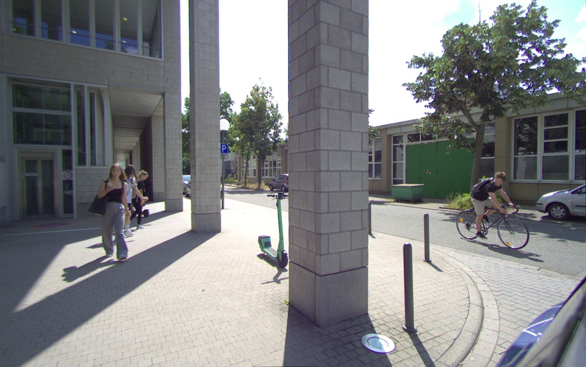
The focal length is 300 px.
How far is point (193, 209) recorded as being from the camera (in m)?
7.92

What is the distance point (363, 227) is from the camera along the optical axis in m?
9.39

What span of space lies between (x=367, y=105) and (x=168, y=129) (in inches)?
428

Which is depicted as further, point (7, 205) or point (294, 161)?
point (7, 205)

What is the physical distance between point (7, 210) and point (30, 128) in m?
3.85

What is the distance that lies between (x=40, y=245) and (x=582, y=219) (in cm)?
1547

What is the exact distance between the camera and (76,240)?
22.4ft

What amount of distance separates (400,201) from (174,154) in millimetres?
11860

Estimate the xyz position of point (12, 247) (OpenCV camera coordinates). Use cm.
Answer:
(-568, 133, 622)

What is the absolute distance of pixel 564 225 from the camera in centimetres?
935

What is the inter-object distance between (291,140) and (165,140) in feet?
33.8

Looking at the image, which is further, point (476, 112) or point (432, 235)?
point (476, 112)

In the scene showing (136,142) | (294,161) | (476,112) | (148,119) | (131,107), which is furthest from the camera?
(136,142)

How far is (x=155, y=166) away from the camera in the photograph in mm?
17260

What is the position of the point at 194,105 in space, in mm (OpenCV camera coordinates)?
(-2424, -1814, 7736)

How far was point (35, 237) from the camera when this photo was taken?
7.43m

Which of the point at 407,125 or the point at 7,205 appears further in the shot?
the point at 407,125

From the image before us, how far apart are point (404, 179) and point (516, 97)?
9549 mm

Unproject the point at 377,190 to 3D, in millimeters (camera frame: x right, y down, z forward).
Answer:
(6755, 737, 23124)

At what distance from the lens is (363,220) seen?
35.0 feet

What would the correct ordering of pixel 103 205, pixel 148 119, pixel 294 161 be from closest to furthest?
pixel 294 161
pixel 103 205
pixel 148 119

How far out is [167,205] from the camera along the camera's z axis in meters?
12.4

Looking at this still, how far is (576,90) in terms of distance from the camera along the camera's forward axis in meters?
11.4
